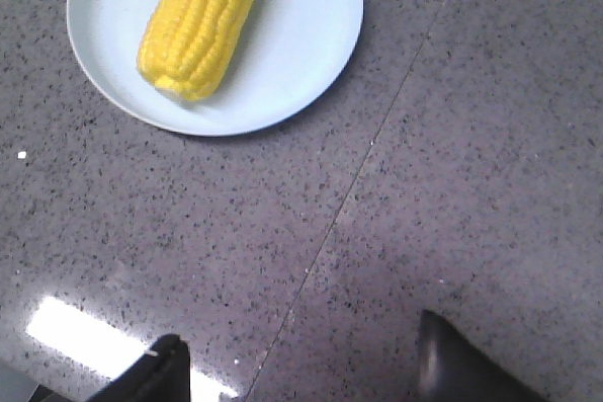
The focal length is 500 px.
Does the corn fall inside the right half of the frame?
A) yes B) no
B
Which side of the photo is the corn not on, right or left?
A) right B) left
A
